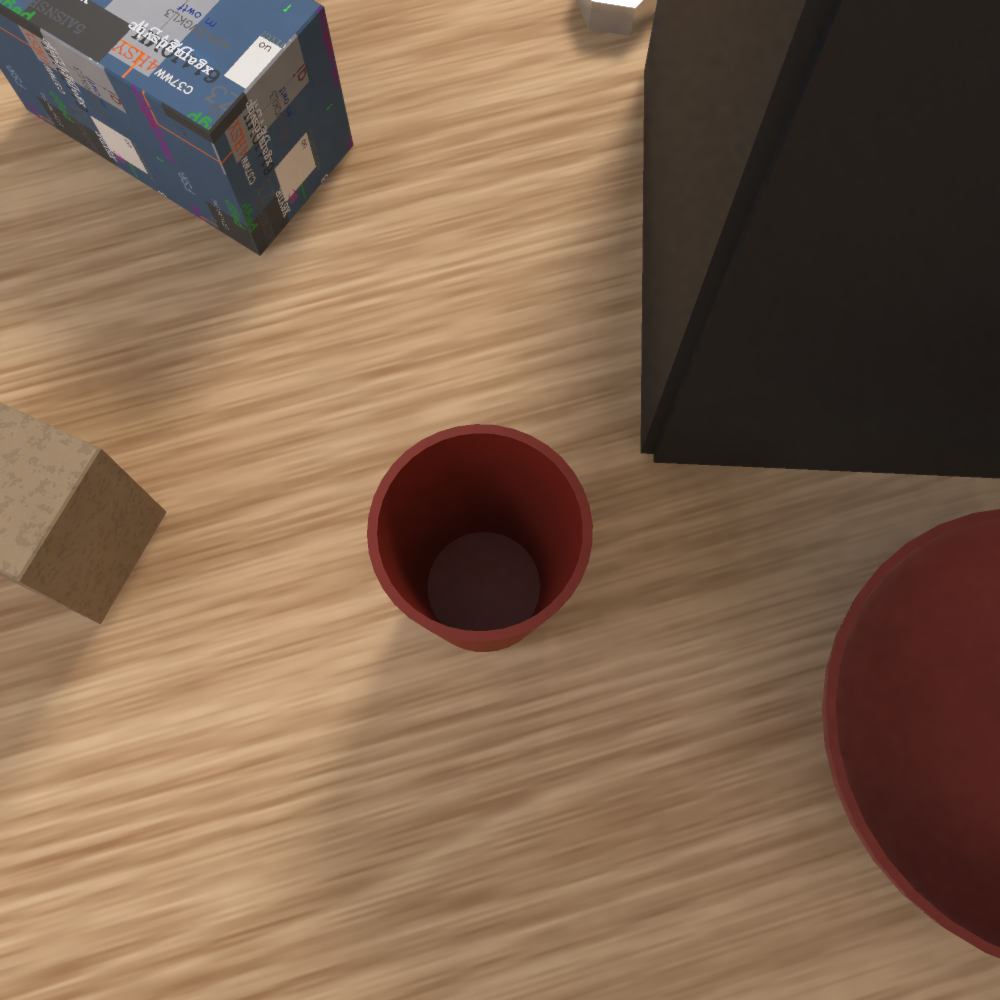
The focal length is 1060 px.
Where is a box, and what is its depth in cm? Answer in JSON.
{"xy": [190, 98], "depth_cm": 36.0}
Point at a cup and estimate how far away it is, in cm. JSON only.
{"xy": [480, 535], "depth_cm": 39.3}
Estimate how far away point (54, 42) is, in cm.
37.0
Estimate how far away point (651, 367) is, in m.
0.39
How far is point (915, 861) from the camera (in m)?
0.35
